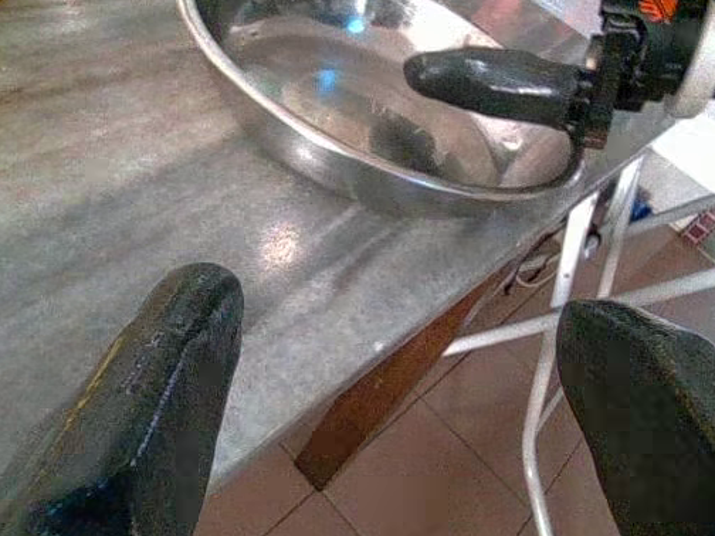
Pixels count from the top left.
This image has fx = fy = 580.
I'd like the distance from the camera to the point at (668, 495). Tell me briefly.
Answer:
Estimated at 0.069 m.
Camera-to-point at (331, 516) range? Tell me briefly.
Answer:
About 0.867 m.
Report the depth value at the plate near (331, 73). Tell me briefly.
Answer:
About 0.242 m from the camera.
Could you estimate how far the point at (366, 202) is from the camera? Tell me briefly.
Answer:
0.190 m or so.
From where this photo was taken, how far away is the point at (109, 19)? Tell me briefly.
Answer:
Looks like 0.210 m.
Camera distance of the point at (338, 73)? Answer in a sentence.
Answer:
The depth is 0.244 m.
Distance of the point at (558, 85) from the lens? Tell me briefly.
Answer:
Somewhere near 0.201 m.
